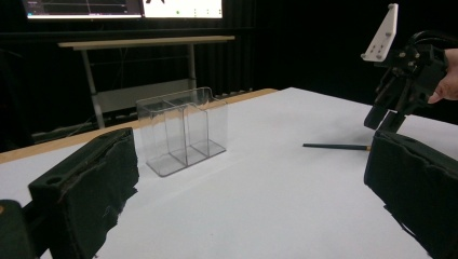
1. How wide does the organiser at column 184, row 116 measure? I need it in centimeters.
It's about 13.6 cm across.
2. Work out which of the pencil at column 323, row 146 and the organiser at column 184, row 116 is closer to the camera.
The organiser is closer to the camera.
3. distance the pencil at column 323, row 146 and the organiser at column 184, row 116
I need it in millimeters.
roughly 257 mm
